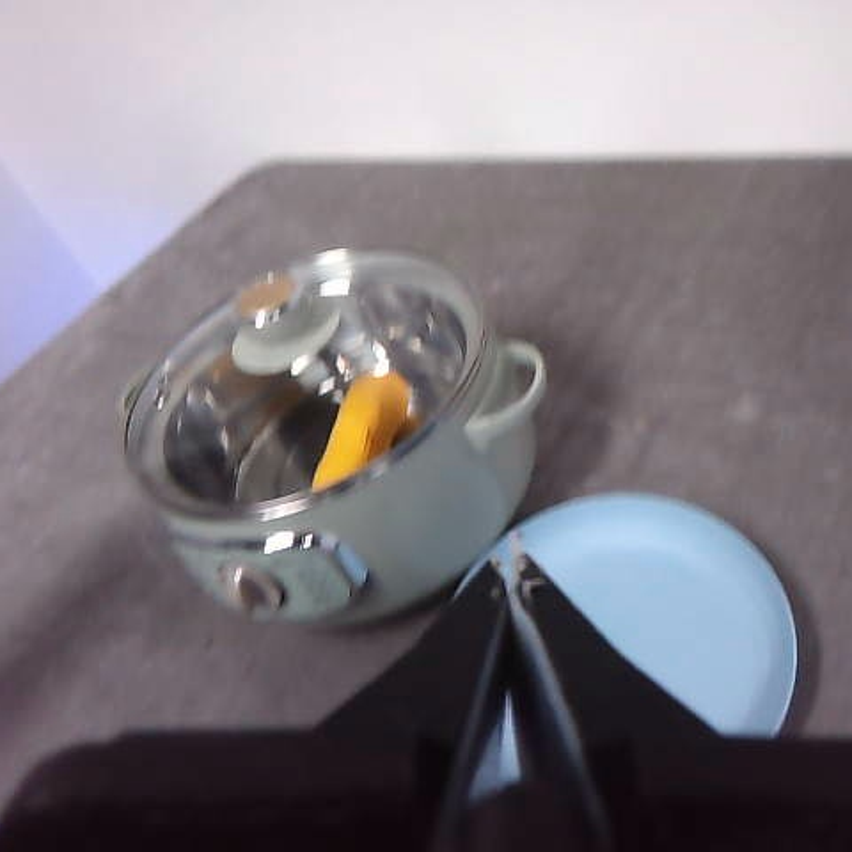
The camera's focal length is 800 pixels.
left or right to line up w/ the yellow-orange corn at [364, 432]?
[A] left
[B] right
Answer: A
How far forward is the yellow-orange corn at [364, 432], measured from the fingertips along where the gripper points?
[A] 0.376 meters
[B] 0.739 meters
[C] 1.456 meters
[D] 0.191 meters
Answer: A
